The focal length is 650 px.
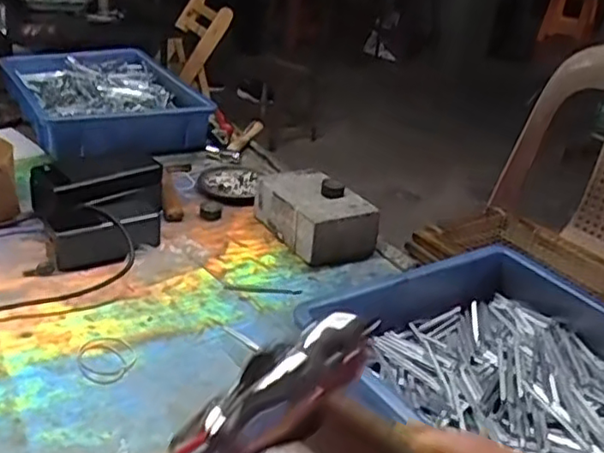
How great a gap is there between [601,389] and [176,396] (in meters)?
0.373

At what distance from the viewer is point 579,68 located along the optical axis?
1076 millimetres

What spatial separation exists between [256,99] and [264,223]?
2004mm

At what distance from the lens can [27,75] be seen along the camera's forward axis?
3.886ft

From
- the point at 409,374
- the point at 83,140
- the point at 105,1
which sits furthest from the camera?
the point at 105,1

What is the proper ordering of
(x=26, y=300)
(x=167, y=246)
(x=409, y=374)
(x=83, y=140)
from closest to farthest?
(x=409, y=374), (x=26, y=300), (x=167, y=246), (x=83, y=140)

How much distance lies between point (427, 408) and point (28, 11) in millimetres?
1968

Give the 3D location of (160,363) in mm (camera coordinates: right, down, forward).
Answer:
(-134, 130, 609)

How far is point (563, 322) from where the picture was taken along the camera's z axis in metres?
0.658

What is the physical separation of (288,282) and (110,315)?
0.672ft

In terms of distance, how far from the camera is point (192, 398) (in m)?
0.575

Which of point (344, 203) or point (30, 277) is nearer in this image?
point (30, 277)

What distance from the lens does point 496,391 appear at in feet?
1.856

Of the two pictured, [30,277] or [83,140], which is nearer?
[30,277]

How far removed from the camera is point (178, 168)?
0.978 meters

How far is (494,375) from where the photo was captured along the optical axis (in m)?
0.589

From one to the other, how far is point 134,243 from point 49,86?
0.574 metres

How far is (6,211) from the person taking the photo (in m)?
0.783

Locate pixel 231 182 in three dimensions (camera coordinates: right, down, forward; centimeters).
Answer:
(-10.4, -6.4, 95.4)

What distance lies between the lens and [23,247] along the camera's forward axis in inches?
29.47

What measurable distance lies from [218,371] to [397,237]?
1786 mm

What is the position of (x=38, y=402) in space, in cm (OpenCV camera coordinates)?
(-22.4, 15.0, 54.2)

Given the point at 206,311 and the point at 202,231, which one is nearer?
the point at 206,311
